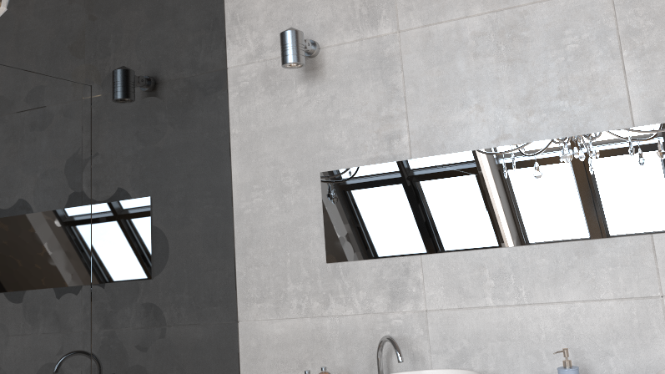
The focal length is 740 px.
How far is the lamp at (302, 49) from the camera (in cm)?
316.8
